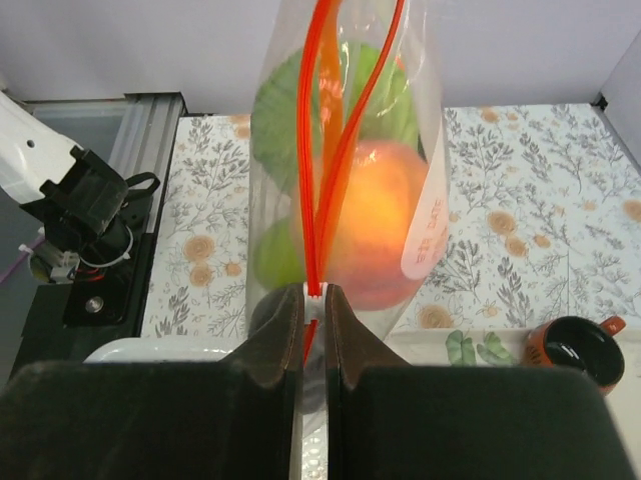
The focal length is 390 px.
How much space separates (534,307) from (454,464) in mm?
504

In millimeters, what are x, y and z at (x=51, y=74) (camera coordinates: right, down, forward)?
(-431, -272, 622)

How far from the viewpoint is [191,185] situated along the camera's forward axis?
0.562 meters

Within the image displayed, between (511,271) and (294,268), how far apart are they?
42.2 centimetres

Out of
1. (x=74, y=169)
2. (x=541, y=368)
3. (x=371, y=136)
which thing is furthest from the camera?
(x=74, y=169)

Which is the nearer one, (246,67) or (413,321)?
(413,321)

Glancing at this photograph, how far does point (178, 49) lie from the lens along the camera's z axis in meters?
0.599

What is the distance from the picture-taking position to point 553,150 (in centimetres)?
61.2

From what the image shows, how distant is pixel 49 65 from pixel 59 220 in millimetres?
382

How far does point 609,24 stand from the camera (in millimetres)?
601

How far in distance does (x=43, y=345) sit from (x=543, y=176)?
691mm

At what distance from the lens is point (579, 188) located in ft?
1.870

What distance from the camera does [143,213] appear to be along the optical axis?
52.4 cm

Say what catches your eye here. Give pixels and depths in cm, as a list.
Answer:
- fake food [370,220]: 15.5 cm

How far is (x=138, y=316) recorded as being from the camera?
0.453m

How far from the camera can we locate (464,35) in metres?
0.599

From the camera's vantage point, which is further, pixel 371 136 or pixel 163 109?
pixel 163 109

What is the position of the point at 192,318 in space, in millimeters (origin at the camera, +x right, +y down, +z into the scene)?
(-147, 85, 451)
